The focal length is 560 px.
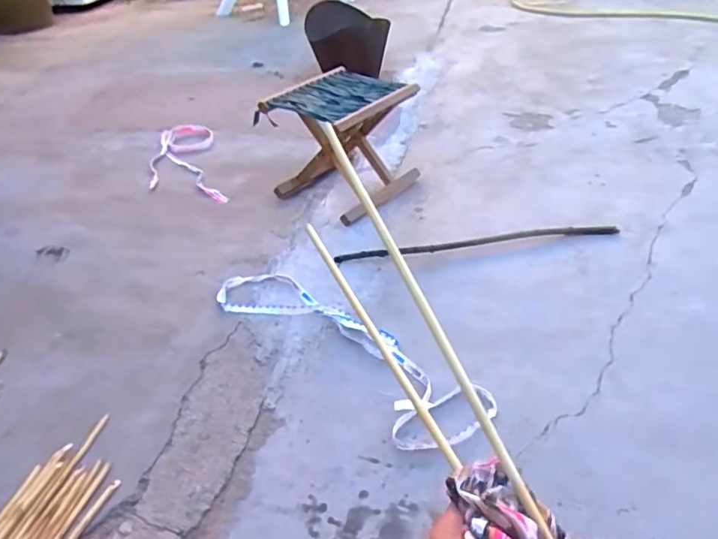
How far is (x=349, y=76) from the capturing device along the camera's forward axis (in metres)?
1.407

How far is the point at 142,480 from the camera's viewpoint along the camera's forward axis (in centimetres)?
87.8

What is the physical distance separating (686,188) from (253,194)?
1.096 meters

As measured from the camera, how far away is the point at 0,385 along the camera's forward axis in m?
1.067

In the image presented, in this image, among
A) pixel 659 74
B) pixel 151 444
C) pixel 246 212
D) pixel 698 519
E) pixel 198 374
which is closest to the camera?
pixel 698 519

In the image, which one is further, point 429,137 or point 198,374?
point 429,137

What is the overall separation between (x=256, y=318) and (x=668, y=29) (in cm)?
201.1

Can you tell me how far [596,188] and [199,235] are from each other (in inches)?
38.92

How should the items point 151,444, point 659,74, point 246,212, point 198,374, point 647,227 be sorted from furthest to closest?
point 659,74 → point 246,212 → point 647,227 → point 198,374 → point 151,444

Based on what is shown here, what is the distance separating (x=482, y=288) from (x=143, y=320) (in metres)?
0.697

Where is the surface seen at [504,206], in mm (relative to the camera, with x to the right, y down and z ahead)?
(356, -153, 1358)

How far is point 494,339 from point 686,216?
1.977ft

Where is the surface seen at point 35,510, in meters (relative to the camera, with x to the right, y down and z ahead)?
(-0.477, 0.356, 0.841)

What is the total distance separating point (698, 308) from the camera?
1.030 m

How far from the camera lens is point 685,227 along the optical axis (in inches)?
48.20

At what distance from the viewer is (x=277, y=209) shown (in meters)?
1.452

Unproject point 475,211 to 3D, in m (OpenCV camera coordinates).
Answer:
(0.285, -0.142, 1.361)

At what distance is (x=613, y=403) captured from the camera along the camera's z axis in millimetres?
907

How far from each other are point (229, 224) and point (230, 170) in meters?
0.278

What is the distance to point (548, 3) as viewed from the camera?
2490 millimetres

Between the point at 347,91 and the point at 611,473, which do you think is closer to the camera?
the point at 611,473

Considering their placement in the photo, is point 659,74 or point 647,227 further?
point 659,74

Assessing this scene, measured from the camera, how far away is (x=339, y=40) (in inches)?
74.21
